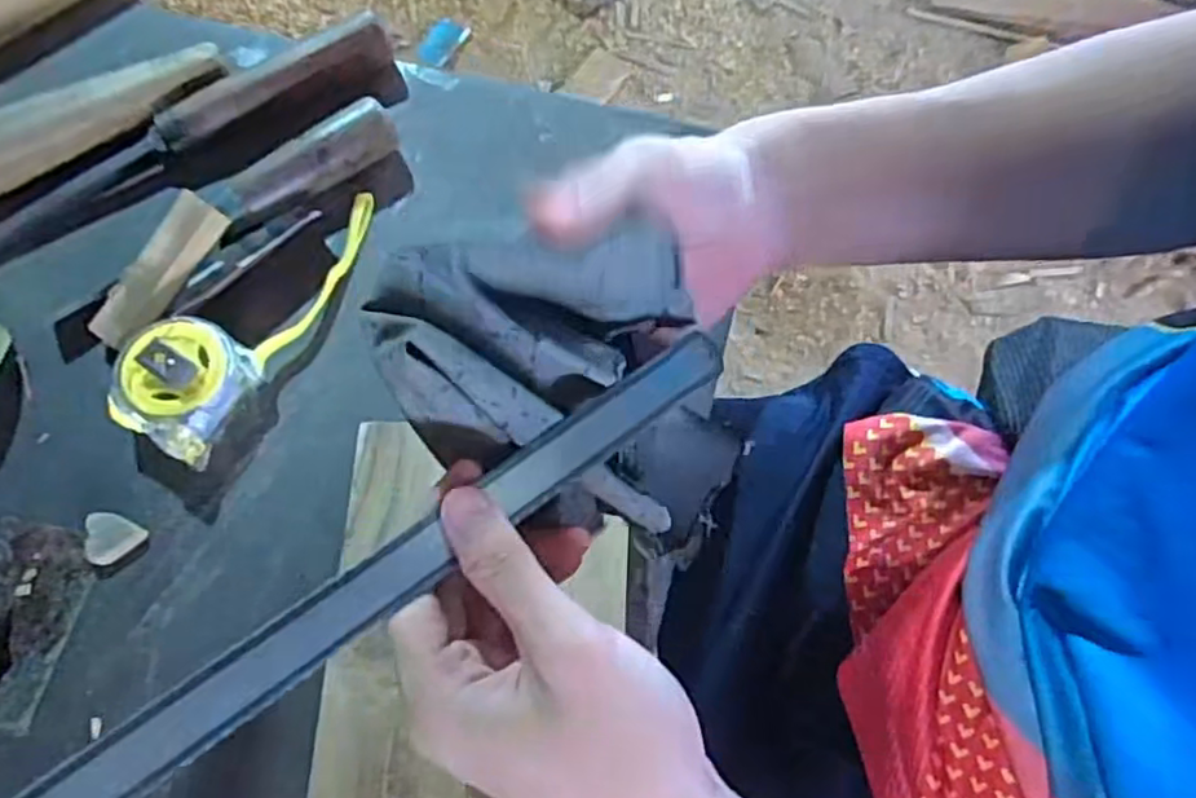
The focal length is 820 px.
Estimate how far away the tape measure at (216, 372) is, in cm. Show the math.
Opposite edges: (361, 192), (159, 451)
Physical size ~ 18.6 cm
Size in the image = sqrt((361 - 159)**2 + (451 - 192)**2) = 328 px
Distance = focal length * physical size / size in the image = 820 * 18.6 / 328 = 46.5 cm
